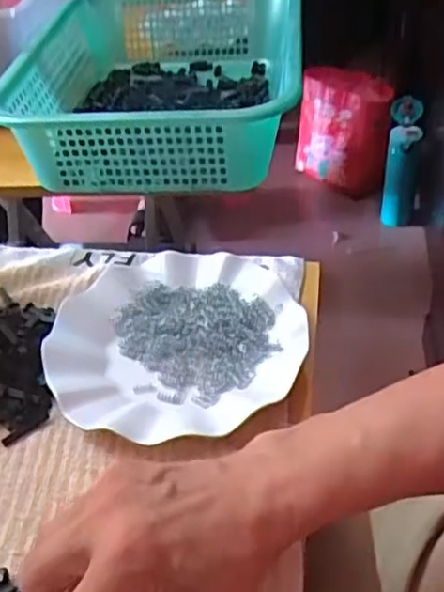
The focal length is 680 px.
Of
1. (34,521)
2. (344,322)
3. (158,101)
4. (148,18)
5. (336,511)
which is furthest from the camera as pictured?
(344,322)

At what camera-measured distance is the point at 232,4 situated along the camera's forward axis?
0.87 meters

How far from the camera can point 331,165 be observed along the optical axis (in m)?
1.57

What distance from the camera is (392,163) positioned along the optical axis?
4.719 feet

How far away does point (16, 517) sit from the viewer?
0.40 metres

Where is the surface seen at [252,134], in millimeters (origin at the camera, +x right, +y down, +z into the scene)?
(27, -144, 606)

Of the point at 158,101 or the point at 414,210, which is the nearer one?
the point at 158,101

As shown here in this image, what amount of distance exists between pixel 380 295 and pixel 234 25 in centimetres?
74.5

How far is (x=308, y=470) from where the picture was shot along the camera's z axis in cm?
33.8

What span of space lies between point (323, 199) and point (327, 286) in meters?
0.27

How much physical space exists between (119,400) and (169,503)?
0.16 meters

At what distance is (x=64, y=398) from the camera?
0.44 meters

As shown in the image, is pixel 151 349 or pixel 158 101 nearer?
pixel 151 349

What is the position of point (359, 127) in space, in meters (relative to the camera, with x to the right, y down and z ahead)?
(0.301, -0.371, 1.505)

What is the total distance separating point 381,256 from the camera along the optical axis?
4.779 feet

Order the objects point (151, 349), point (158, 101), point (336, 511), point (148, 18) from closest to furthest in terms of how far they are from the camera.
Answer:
point (336, 511), point (151, 349), point (158, 101), point (148, 18)

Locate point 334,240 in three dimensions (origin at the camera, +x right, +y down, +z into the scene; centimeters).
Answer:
(23.9, -11.9, 145.2)

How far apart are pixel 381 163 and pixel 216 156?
100.1 cm

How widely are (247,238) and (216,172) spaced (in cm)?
82.4

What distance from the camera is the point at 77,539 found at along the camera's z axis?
304 millimetres

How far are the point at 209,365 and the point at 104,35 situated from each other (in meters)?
0.57

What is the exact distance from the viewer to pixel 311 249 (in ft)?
4.76

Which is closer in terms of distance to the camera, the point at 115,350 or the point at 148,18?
the point at 115,350
